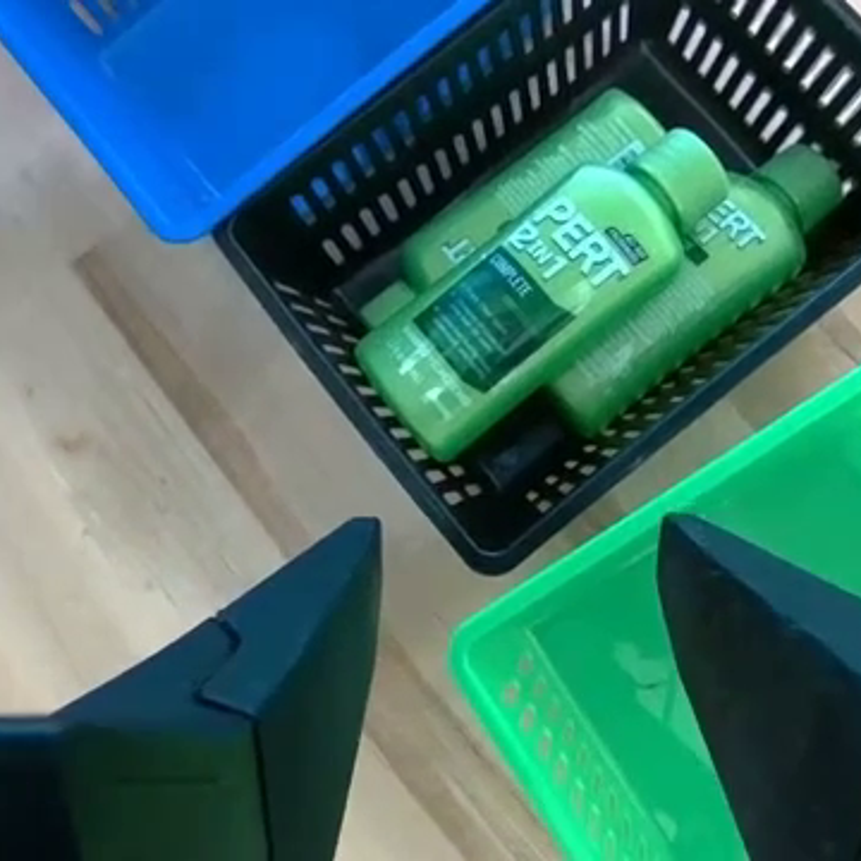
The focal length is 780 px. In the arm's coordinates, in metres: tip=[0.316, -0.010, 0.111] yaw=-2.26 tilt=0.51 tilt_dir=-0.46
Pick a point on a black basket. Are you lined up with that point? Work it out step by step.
Black basket: pixel (422, 467)
Spot straight below the gripper: (546, 553)
Gap right in the picture ~ -0.029 m
Gap up in the picture ~ 0.020 m
Picture right, in the arm's axes = (cos(yaw), sin(yaw)) = (cos(-2.26), sin(-2.26)) = (-0.636, -0.772)
Picture up, in the arm's axes = (-sin(yaw), cos(yaw)) = (0.772, -0.636)
Move = gap right * picture right + gap up * picture up = -0.029 * (-0.636, -0.772) + 0.020 * (0.772, -0.636) = (0.034, 0.010) m
New position = tip + move = (0.316, -0.010) + (0.034, 0.010) = (0.350, 0.000) m
Distance to move = sqrt(0.034**2 + 0.010**2) = 0.035 m
Lined up (within 0.02 m)? 0.035 >= 0.02, so no
